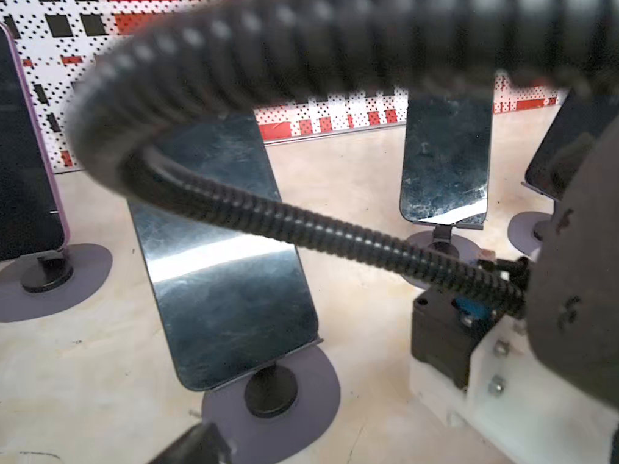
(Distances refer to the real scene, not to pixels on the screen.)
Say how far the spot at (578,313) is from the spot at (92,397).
31.3cm
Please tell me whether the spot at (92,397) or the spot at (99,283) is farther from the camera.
the spot at (99,283)
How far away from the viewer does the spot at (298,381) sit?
29.1cm
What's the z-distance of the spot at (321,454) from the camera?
25.3cm
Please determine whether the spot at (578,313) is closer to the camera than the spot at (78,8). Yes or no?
yes
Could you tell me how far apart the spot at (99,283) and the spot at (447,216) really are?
28.6cm
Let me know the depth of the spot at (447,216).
31.2cm
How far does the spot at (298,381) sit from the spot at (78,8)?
45.9cm
